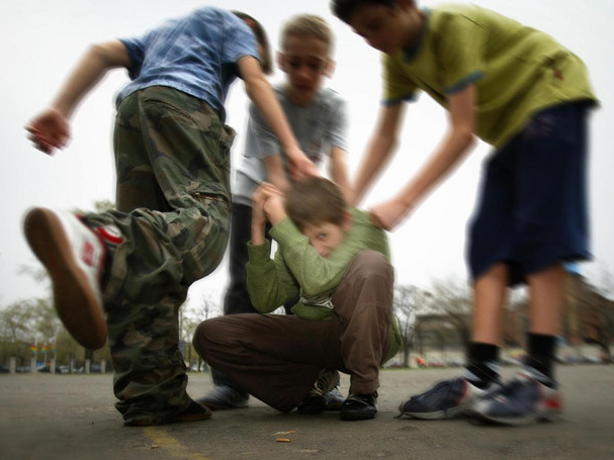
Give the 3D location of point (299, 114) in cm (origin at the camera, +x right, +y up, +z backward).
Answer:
(-4, 64, -323)

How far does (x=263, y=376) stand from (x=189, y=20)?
1594 millimetres

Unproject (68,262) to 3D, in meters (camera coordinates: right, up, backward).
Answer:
(-0.62, -0.08, -1.52)

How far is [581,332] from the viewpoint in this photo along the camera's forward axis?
954 inches

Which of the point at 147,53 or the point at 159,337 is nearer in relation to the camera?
the point at 159,337

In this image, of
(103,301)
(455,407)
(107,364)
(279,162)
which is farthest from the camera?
(107,364)

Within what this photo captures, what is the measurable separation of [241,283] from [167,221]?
1235 mm

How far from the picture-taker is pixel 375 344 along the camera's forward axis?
2177 millimetres

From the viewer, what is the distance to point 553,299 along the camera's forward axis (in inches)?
87.1

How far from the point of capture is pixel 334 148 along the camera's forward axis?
3260 mm

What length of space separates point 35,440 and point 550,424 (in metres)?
1.63

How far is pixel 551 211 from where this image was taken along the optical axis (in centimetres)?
214

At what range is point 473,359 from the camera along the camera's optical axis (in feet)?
7.36

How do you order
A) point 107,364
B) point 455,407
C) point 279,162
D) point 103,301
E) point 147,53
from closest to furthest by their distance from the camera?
1. point 103,301
2. point 455,407
3. point 147,53
4. point 279,162
5. point 107,364

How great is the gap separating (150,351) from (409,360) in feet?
153

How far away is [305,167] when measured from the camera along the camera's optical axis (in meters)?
2.36

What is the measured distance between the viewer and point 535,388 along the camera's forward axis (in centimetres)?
205

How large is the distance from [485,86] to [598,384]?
3.09 m

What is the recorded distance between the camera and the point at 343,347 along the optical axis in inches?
86.3

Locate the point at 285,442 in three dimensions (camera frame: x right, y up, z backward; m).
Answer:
(-0.06, -0.62, -1.70)

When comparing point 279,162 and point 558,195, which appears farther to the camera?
point 279,162

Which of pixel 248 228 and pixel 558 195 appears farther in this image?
pixel 248 228

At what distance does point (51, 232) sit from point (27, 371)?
16.6 meters
